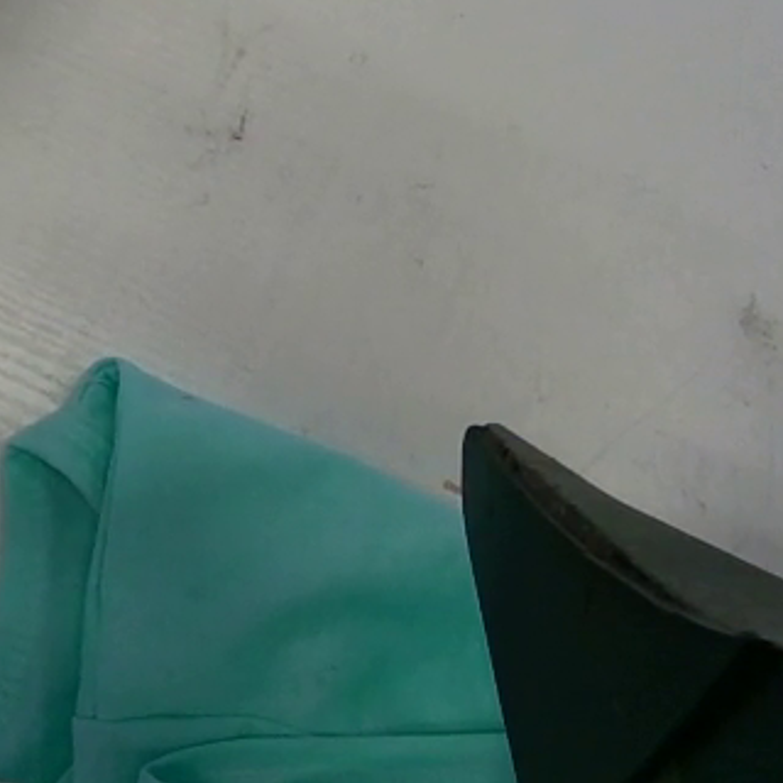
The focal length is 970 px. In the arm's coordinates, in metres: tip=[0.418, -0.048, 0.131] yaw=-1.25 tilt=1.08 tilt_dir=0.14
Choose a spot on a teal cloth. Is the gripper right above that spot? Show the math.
Teal cloth: at (233, 698)
Going straight down, the gripper lands at: (103, 458)
Gap right in the picture ≈ 0.037 m
Gap up in the picture ≈ -0.063 m
Picture right, in the arm's axes = (cos(yaw), sin(yaw)) = (cos(-1.25), sin(-1.25)) = (0.315, -0.949)
Picture up, in the arm's axes = (-sin(yaw), cos(yaw)) = (0.949, 0.315)
Move = gap right · picture right + gap up · picture up = 0.037 · (0.315, -0.949) + (-0.063) · (0.949, 0.315) = (-0.048, -0.055) m
Goal = tip + move = (0.418, -0.048) + (-0.048, -0.055) = (0.370, -0.103) m
Length of the move = √((-0.048)² + (-0.055)²) = 0.073 m
Lined up (within 0.02 m)? 0.073 ≥ 0.02, so no
